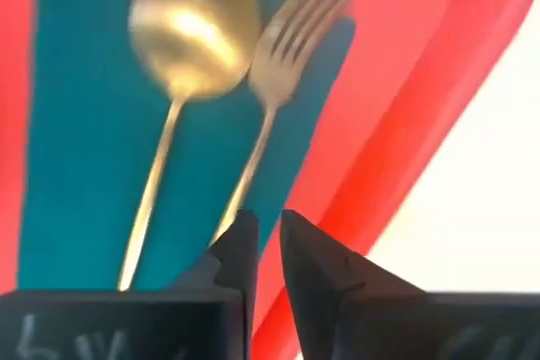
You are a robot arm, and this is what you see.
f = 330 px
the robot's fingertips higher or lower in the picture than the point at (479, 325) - higher
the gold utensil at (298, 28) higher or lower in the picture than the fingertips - higher
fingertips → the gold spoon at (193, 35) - 4 inches
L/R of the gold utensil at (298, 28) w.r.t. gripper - right
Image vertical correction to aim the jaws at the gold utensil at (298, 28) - up
